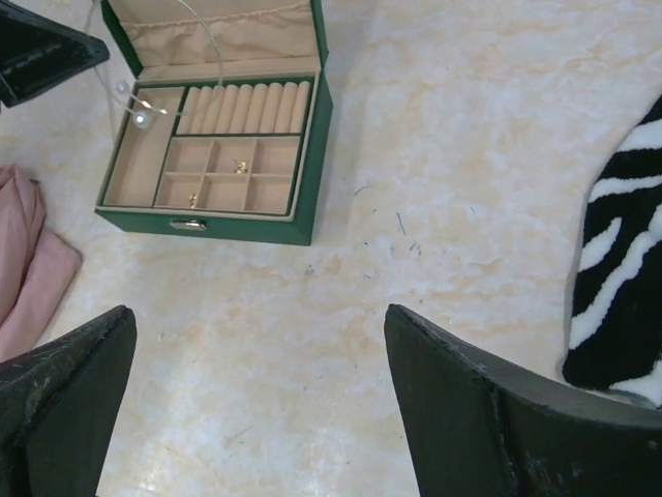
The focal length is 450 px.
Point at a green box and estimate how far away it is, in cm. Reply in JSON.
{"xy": [211, 176], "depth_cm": 45.6}
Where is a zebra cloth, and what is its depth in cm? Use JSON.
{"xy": [637, 356], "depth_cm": 30.8}
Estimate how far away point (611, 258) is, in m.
0.354
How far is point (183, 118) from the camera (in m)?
0.488
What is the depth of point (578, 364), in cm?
33.8
